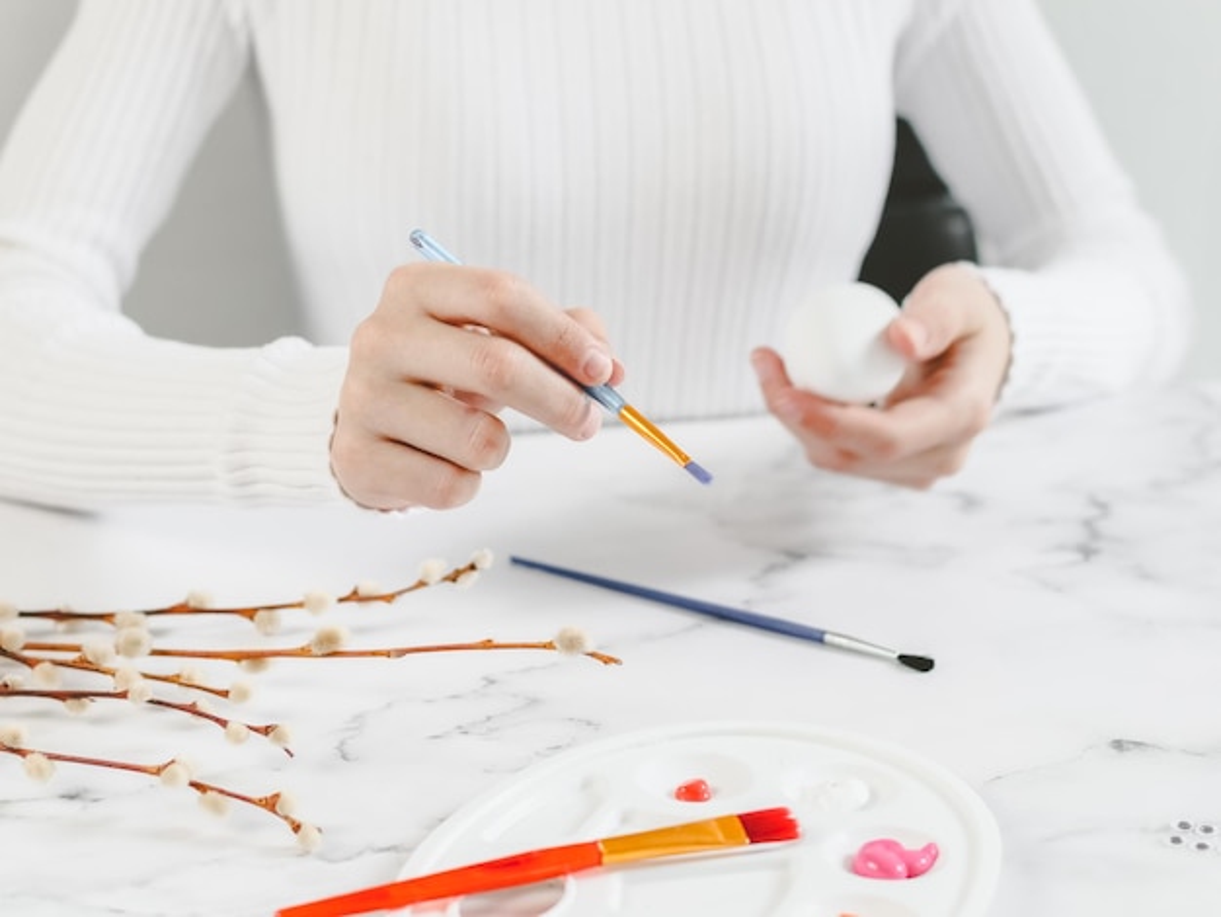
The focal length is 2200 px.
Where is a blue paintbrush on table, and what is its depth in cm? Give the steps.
Position in the image: (736, 615)
Edges: (513, 560), (931, 666)
Apparent size = sqrt((931 - 513)^2 + (666 - 560)^2) = 431 px
Real size ≈ 14.1 cm
Distance = focal length * real size / apparent size = 2200 * 14.1 / 431 = 72.0 cm
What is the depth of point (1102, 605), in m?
0.743
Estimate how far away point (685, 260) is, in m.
1.022
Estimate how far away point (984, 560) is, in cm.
78.1
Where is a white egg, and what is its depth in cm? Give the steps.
Position in the image: (843, 344)
Edges: (831, 285), (853, 402)
Apparent size = sqrt((853 - 831)^2 + (402 - 285)^2) = 119 px
Real size ≈ 4.3 cm
Distance = focal length * real size / apparent size = 2200 * 4.3 / 119 = 79.5 cm
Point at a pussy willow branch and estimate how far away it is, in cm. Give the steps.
Position in the image: (305, 652)
Edges: (0, 652), (615, 658)
Apparent size = sqrt((615 - 0)^2 + (658 - 652)^2) = 615 px
Real size ≈ 18.7 cm
Distance = focal length * real size / apparent size = 2200 * 18.7 / 615 = 66.9 cm
